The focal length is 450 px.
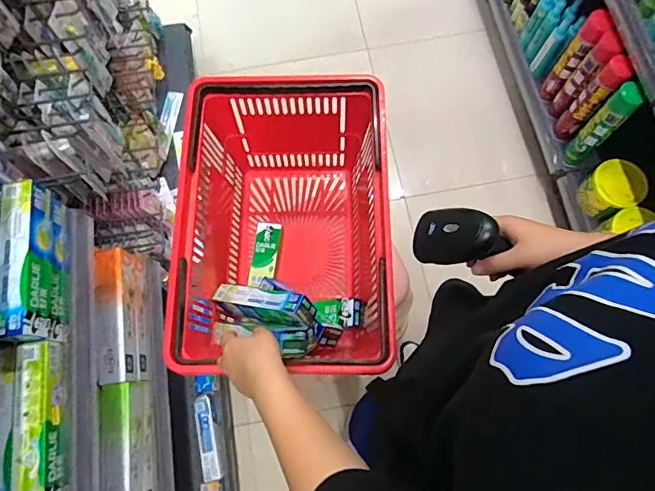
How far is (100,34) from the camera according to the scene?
1.034 metres

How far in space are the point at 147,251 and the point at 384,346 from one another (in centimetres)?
66.0

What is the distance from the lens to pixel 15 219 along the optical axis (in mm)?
555

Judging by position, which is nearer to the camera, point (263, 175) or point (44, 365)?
point (44, 365)

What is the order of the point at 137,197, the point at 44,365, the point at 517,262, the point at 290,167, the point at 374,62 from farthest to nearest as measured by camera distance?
1. the point at 374,62
2. the point at 137,197
3. the point at 290,167
4. the point at 44,365
5. the point at 517,262

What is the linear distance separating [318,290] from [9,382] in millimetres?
510

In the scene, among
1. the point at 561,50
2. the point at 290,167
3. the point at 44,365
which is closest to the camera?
the point at 44,365

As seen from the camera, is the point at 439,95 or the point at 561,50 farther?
the point at 439,95

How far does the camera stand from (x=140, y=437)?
30.32 inches

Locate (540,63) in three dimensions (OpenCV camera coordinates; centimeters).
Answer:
(63.9, -54.6, 134.8)

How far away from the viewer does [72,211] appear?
66.6 centimetres

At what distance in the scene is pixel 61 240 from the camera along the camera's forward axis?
626mm

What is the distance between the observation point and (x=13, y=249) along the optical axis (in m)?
0.545

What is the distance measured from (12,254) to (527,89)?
1456 mm

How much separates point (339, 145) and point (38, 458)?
66.9 centimetres

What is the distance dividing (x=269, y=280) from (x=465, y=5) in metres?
1.542

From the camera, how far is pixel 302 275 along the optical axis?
35.48 inches

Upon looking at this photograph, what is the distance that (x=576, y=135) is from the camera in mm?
1238

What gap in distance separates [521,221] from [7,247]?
60.4 centimetres

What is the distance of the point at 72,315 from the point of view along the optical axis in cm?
62.1

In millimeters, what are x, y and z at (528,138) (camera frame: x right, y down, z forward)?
(658, -351, 1472)

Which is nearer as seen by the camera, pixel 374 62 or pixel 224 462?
pixel 224 462

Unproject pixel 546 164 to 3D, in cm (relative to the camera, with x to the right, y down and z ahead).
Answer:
(68.2, -25.3, 139.7)
